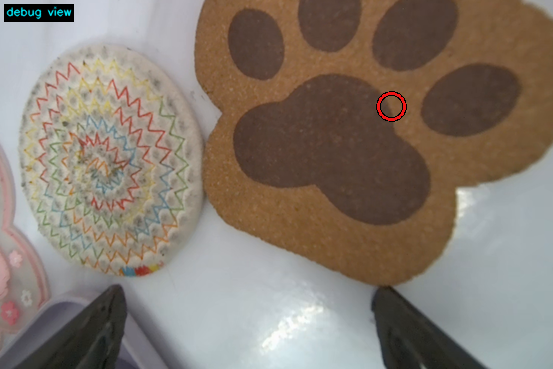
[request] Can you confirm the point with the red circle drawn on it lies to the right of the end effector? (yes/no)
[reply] Yes
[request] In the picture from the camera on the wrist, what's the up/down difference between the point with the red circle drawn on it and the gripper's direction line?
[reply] Up: 64 mm
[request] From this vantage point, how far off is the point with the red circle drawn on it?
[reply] 84 mm
